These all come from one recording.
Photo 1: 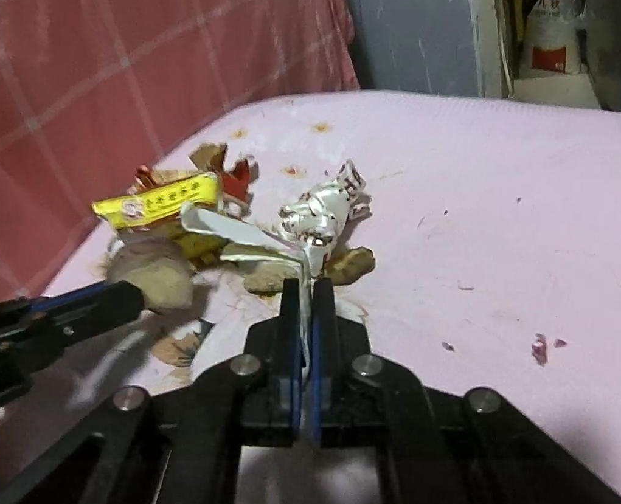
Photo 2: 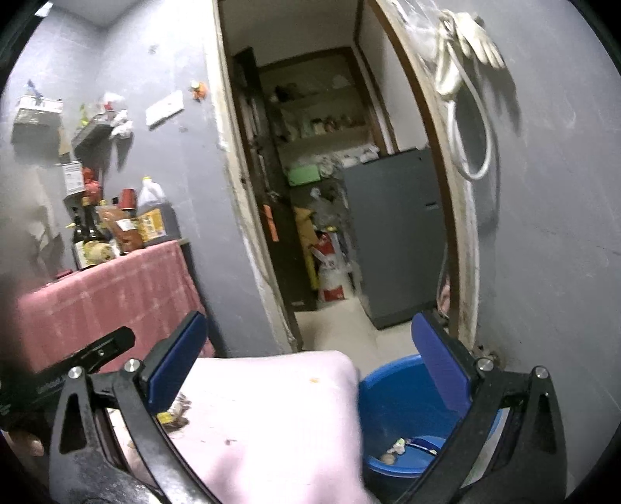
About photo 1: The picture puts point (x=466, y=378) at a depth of 118 millimeters.
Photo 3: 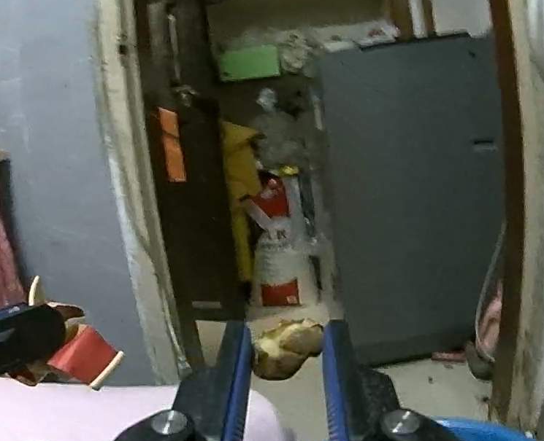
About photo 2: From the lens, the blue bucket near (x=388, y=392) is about 397 millimeters away.
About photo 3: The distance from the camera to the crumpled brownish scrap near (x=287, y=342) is 116 millimeters.
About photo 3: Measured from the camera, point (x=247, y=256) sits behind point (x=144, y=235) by 960 millimeters.
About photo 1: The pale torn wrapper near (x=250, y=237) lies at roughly 148 millimeters from the camera.
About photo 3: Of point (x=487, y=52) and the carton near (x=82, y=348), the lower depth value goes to the carton near (x=82, y=348).
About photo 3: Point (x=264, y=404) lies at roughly 342 millimeters from the camera.
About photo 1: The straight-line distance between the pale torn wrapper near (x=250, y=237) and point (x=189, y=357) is 63 millimeters.
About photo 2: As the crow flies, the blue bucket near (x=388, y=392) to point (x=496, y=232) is 642 millimeters.
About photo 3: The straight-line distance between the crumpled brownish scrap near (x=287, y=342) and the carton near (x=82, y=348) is 79 millimeters.
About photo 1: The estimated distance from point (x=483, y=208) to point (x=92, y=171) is 299 millimeters.
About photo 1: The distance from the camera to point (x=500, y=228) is 162 millimeters.
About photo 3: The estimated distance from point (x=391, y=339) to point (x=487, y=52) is 796 millimeters.
